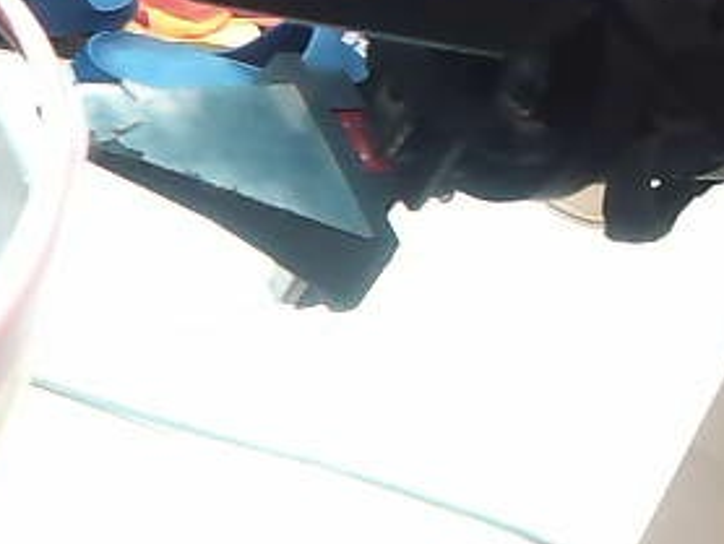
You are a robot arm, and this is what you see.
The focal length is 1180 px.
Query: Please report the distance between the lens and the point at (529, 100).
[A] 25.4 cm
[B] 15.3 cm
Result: A
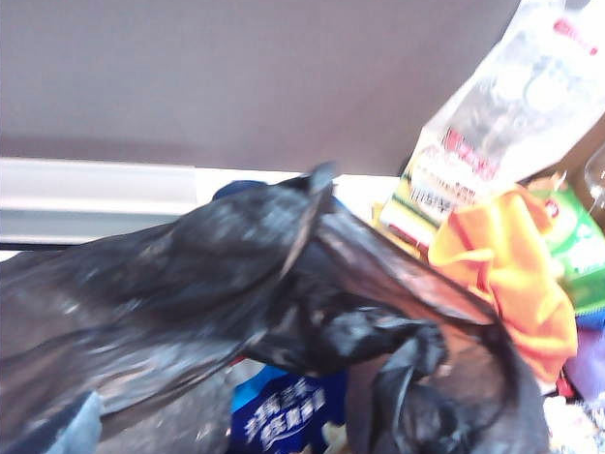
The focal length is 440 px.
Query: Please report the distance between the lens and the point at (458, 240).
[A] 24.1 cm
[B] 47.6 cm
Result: B
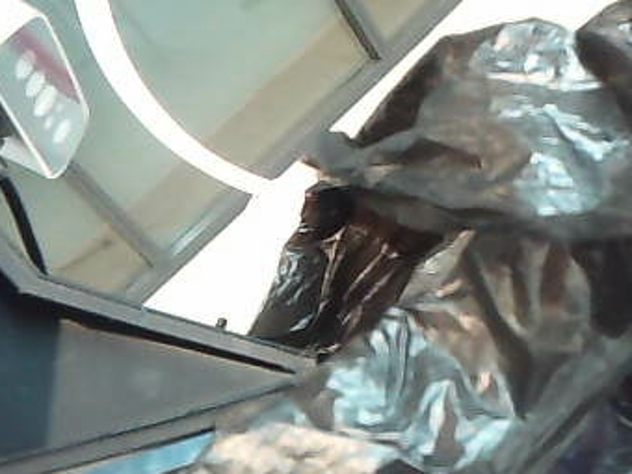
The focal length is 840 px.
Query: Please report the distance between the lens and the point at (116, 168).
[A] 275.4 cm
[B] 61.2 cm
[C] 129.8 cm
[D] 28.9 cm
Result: A
